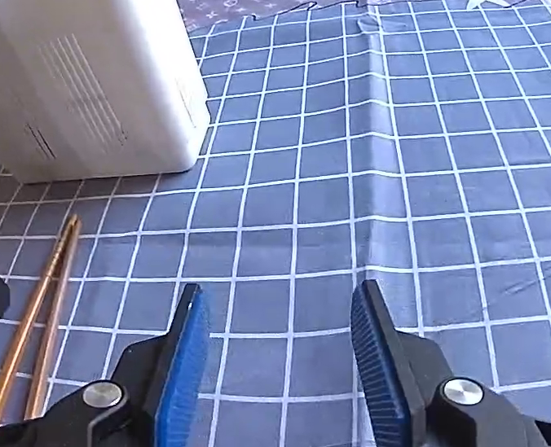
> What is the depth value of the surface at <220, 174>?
~26.3 cm
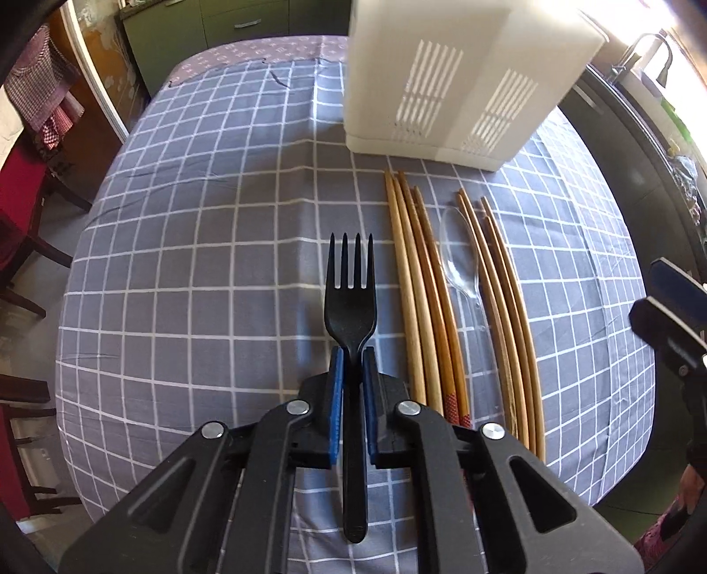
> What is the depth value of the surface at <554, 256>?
~17.3 cm
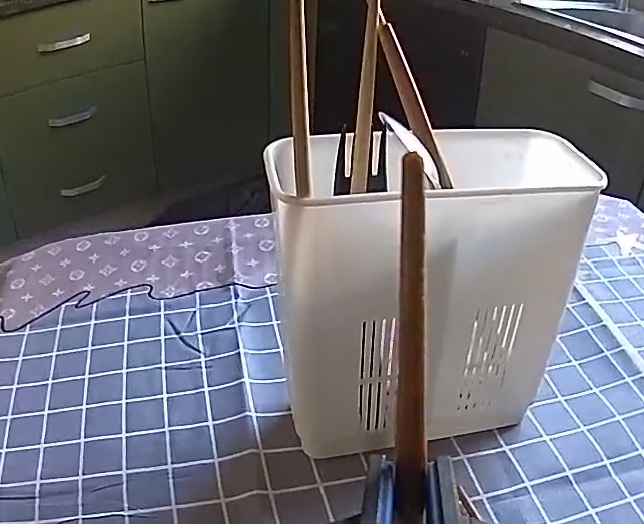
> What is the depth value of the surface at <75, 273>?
~47.0 cm
